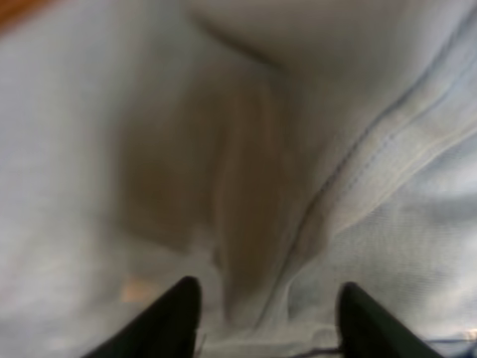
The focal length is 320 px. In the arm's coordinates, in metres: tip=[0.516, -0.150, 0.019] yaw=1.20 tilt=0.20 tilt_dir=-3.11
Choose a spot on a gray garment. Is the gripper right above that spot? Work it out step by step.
Gray garment: at (368, 160)
Spot straight below the gripper: (273, 262)
Offset right in the image ≈ 0.029 m
Offset up in the image ≈ 0.037 m
Image right, in the arm's axes = (cos(yaw), sin(yaw)) = (cos(1.20), sin(1.20)) = (0.362, 0.932)
Image up, in the arm's axes = (-sin(yaw), cos(yaw)) = (-0.932, 0.362)
Move = offset right × image right + offset up × image up = 0.029 × (0.362, 0.932) + 0.037 × (-0.932, 0.362) = (-0.024, 0.040) m
New position = tip + move = (0.516, -0.150) + (-0.024, 0.040) = (0.492, -0.110) m
Distance to move = √((-0.024)² + 0.040²) = 0.047 m
Lined up (within 0.02 m)? 0.047 ≥ 0.02, so no
